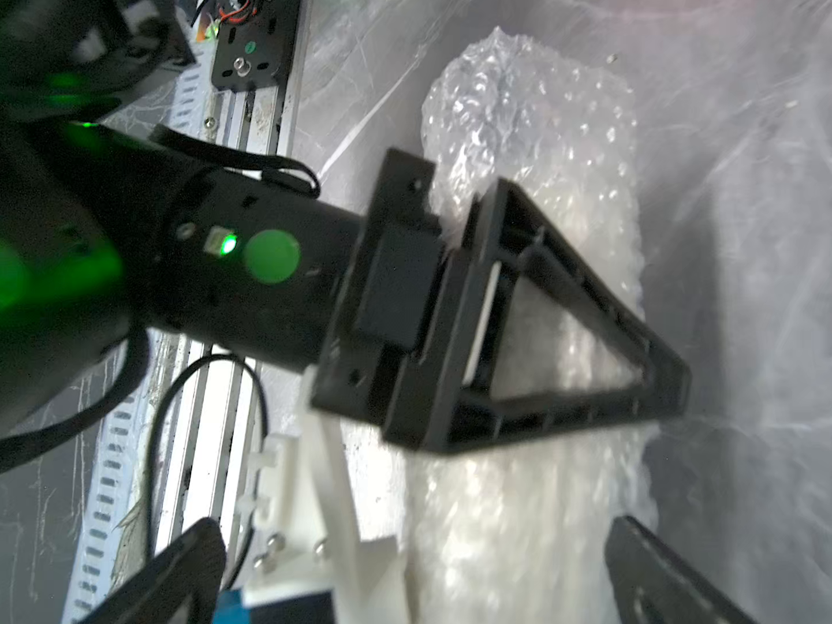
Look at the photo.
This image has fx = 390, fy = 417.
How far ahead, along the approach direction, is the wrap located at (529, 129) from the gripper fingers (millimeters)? I'd say 86 millimeters.
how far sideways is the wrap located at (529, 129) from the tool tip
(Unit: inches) Should be 1.7 inches right.
